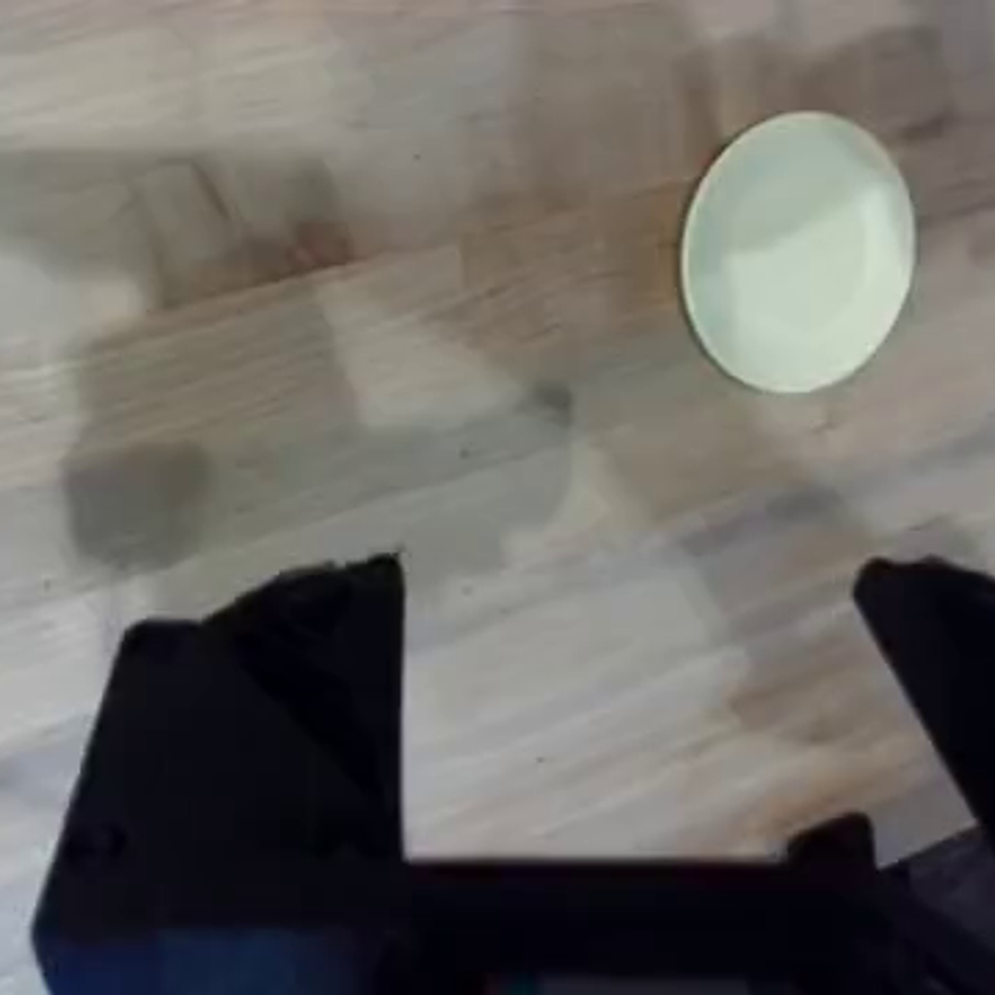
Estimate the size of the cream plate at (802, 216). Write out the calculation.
Real span ≈ 11.3 cm
Opposite edges: (797, 114), (797, 391)
Apparent span = 391 - 114 = 277 px
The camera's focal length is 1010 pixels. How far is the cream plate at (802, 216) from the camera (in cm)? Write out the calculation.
Distance = focal length * real span / apparent span = 1010 * 11.3 / 277 = 41.2 cm
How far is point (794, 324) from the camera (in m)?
0.431
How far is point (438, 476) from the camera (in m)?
0.402
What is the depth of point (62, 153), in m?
0.339
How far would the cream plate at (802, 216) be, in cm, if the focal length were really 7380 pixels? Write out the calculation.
Distance = focal length * real span / apparent span = 7380 * 11.3 / 277 = 301.1 cm
